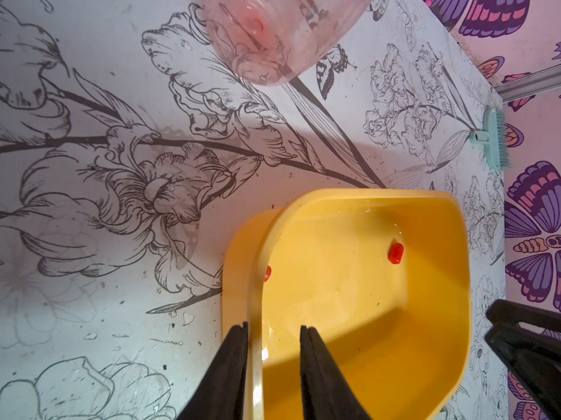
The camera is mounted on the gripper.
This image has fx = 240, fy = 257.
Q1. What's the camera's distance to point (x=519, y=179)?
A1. 0.558 m

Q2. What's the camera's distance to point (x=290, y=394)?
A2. 0.179 m

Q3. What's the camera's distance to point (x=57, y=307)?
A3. 0.110 m

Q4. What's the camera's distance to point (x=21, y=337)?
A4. 0.103 m

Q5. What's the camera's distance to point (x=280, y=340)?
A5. 0.177 m

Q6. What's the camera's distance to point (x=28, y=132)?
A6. 0.105 m

